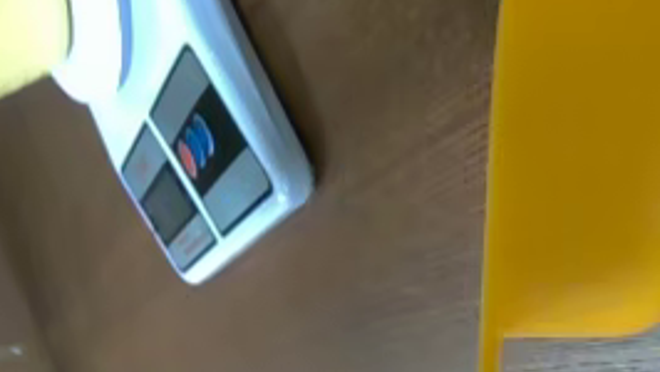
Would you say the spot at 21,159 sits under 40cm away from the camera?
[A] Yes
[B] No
B
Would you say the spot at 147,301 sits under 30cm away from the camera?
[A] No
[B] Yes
A
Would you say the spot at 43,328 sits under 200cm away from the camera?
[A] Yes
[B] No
A
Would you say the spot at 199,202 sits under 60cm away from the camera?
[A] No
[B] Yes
B
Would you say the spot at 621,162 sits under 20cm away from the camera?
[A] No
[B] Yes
B
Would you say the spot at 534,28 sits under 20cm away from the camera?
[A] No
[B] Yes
B
